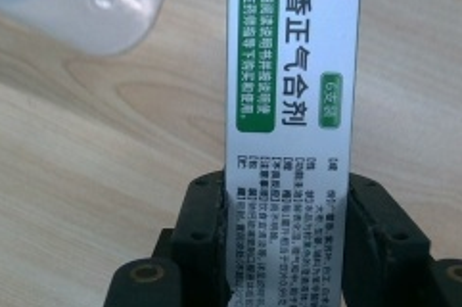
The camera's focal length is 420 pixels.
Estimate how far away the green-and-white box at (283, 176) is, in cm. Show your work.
Real span ≈ 2.7 cm
Edge pixels: (227, 176), (348, 178)
Apparent span = √((348 - 227)² + (178 - 176)²) = 121 px
Depth = focal length · real span / apparent span = 420 · 2.7 / 121 = 9.4 cm
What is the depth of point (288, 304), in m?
0.096
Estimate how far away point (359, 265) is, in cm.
8.5
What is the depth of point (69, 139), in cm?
20.8
